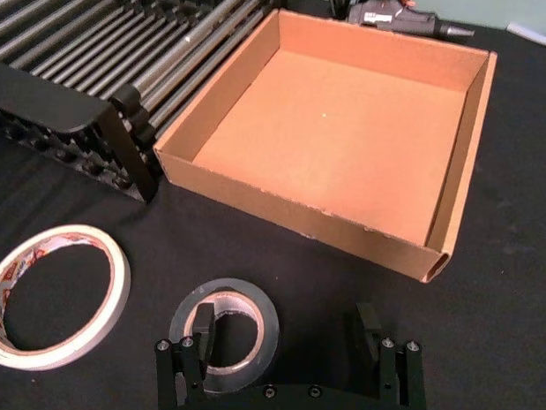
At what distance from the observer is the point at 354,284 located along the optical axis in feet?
0.717

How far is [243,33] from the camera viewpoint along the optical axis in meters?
0.311

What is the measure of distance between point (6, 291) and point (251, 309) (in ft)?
0.548

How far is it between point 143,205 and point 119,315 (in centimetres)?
8.5

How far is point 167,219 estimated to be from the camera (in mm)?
256

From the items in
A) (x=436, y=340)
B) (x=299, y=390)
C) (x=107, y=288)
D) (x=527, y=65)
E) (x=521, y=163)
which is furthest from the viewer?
(x=527, y=65)

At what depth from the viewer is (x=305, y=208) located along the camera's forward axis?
0.696 feet

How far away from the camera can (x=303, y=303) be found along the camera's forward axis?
0.701ft

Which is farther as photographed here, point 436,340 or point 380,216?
point 380,216

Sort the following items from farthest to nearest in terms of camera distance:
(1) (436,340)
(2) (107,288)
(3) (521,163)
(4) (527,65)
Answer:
1. (4) (527,65)
2. (3) (521,163)
3. (2) (107,288)
4. (1) (436,340)

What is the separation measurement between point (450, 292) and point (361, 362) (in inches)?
2.84

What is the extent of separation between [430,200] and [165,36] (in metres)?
0.322

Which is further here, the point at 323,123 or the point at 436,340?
the point at 323,123

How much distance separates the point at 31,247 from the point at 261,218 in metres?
0.161

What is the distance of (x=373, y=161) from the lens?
27.4 centimetres

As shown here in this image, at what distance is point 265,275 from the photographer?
0.226 metres

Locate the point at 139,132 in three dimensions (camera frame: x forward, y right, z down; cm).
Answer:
(23.8, -9.1, -4.9)

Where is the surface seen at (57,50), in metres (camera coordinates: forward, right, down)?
(0.372, -0.231, -0.166)

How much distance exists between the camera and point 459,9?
37.0cm

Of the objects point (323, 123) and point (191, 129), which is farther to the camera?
point (323, 123)

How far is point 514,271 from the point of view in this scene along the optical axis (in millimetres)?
217

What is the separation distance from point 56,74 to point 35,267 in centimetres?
21.8

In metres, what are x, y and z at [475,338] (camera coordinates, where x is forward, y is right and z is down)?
(0.196, 0.116, 0.077)
